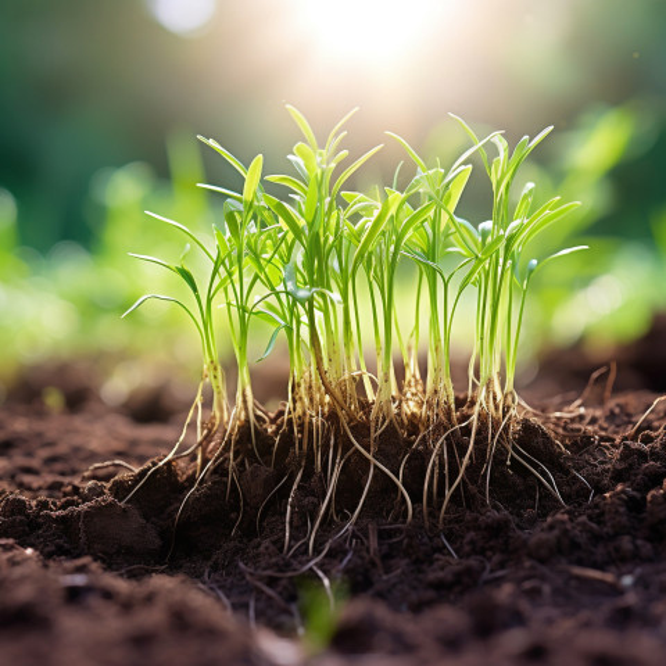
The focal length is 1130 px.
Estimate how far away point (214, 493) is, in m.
0.318
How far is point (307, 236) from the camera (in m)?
0.298
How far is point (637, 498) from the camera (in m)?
0.292
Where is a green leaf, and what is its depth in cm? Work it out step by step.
Location: (373, 231)
Opposite edges: (351, 271), (396, 194)
Size in pixels = √((396 − 351)² + (271 − 194)²) = 89 px
Physical size ≈ 2.3 cm
Distance from the camera = focal length × physical size / size in pixels = 1130 × 2.3 / 89 = 29.2 cm
